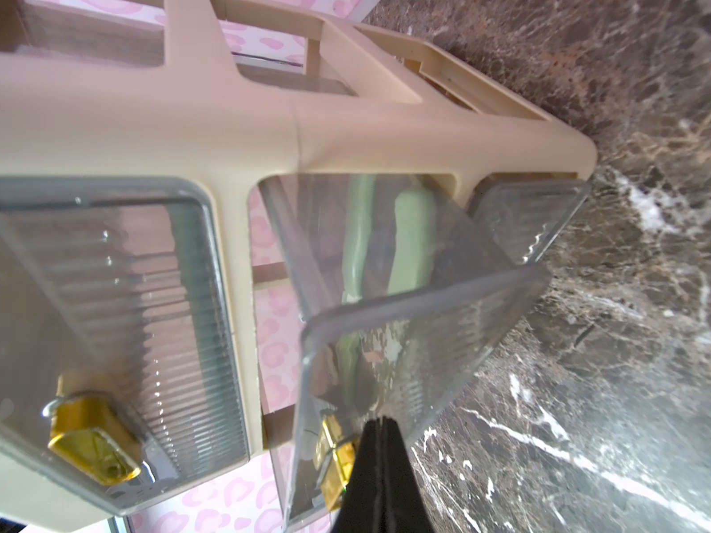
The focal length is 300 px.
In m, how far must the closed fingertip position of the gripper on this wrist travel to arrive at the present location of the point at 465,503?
0.241

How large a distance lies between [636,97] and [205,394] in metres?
0.212

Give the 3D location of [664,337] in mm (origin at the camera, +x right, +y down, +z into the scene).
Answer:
(134, 29, 119)

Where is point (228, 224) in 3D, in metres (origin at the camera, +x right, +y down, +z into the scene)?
(-0.031, -0.009, 0.076)

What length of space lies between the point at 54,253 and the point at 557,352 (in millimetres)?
210

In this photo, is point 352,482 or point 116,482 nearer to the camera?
point 352,482

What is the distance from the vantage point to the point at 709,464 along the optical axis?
0.362ft

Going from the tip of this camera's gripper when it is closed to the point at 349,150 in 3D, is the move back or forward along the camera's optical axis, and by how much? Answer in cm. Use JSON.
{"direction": "back", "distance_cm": 1.7}

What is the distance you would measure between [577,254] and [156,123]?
0.178 metres

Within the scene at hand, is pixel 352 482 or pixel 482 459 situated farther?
pixel 482 459

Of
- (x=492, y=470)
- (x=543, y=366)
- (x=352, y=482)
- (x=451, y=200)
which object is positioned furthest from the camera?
(x=492, y=470)

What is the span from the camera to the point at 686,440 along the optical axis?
11.6 centimetres

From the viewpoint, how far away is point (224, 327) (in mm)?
101

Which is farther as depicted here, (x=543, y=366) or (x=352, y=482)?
(x=543, y=366)

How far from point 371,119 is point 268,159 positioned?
0.098 ft

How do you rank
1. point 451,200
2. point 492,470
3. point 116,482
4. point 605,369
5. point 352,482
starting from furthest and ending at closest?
1. point 492,470
2. point 605,369
3. point 116,482
4. point 451,200
5. point 352,482

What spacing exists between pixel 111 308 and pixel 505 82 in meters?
0.210

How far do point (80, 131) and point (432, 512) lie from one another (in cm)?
39.7

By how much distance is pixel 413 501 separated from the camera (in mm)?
62

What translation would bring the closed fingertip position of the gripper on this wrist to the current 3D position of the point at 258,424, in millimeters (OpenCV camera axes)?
(-58, 26, 65)

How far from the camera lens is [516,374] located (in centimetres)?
19.2

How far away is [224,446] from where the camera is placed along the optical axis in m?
0.161

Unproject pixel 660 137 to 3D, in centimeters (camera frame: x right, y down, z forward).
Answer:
(12.5, -4.9, 11.2)

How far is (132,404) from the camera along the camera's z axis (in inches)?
4.30

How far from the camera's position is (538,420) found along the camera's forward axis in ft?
0.593

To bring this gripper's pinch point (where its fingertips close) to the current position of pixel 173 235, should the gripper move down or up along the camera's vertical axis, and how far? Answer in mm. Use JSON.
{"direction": "up", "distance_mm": 58}

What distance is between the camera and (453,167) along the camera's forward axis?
9.3cm
